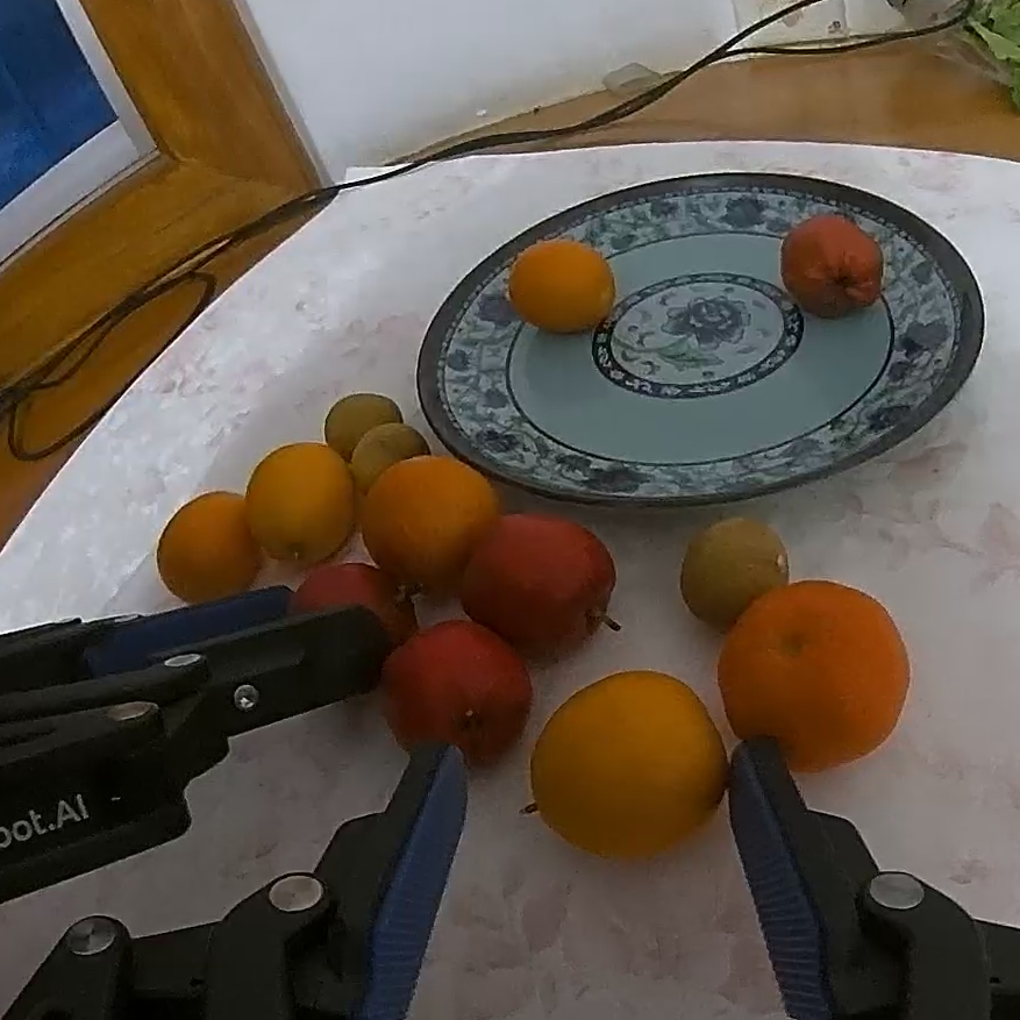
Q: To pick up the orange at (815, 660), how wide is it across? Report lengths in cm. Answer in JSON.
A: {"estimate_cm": 3.4}
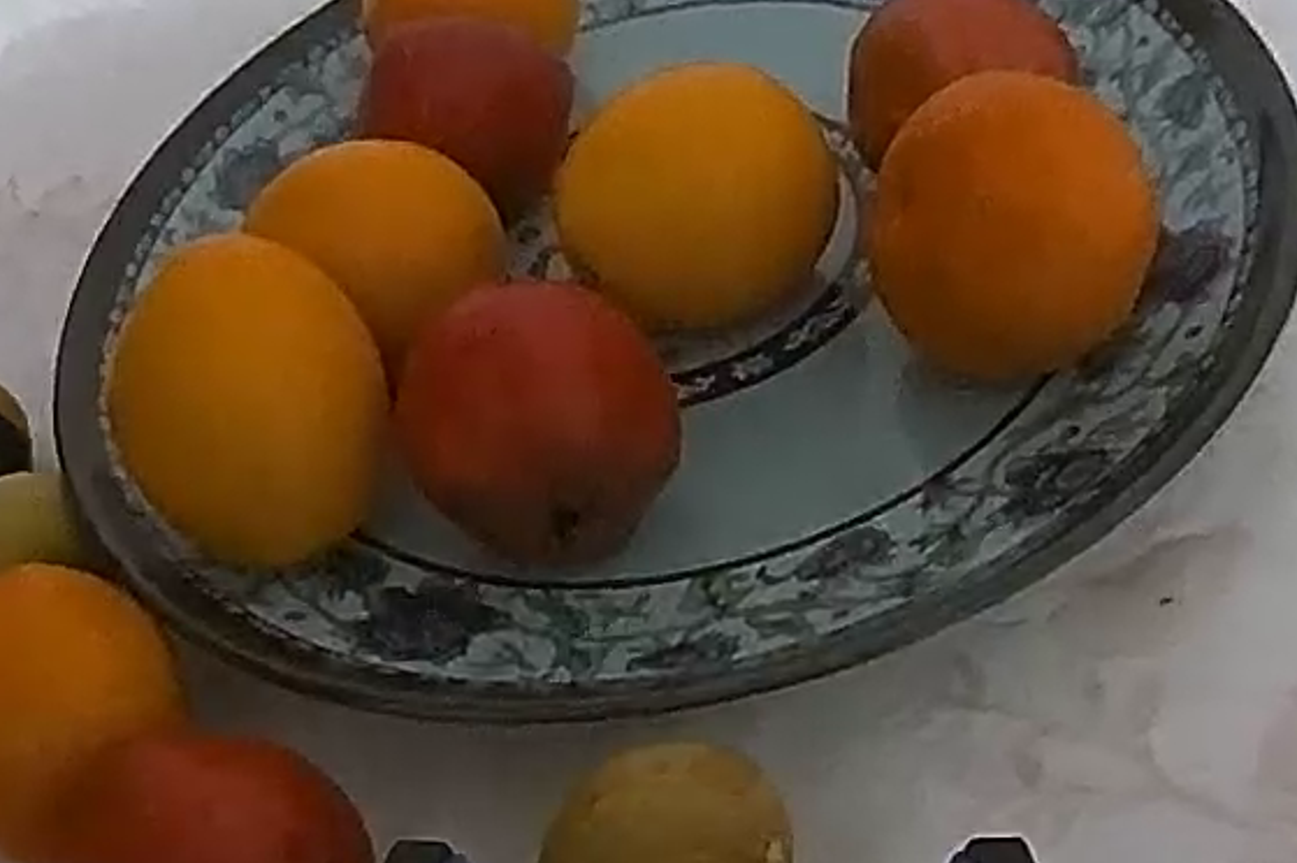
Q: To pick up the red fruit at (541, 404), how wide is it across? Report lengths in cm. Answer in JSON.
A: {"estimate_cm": 3.0}
